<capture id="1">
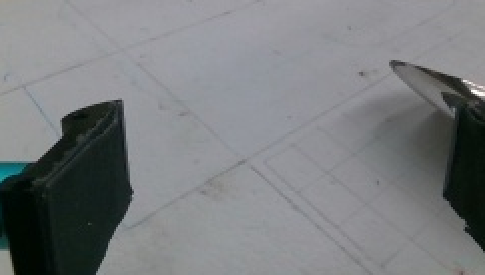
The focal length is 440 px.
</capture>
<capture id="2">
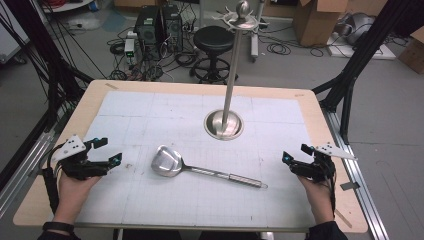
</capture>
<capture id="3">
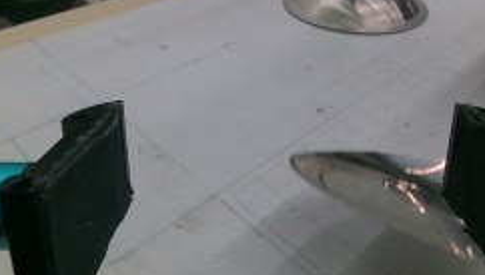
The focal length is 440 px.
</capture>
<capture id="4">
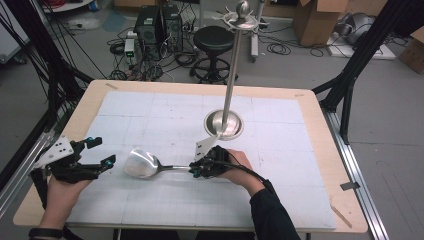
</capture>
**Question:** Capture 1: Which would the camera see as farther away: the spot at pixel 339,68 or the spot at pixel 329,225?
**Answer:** the spot at pixel 339,68

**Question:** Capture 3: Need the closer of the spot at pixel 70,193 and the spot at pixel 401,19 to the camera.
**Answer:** Going with the spot at pixel 70,193.

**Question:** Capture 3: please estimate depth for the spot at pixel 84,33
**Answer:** 396 millimeters or so.

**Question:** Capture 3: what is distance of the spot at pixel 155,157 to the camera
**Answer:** It's 265 millimeters away.

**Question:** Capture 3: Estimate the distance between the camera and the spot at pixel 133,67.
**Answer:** Its depth is about 348 millimeters.

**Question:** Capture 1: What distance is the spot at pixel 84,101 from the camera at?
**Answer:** It's about 244 millimeters away.

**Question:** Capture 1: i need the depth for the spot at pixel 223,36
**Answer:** Around 300 millimeters.

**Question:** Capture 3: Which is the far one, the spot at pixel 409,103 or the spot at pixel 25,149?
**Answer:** Probably the spot at pixel 409,103.

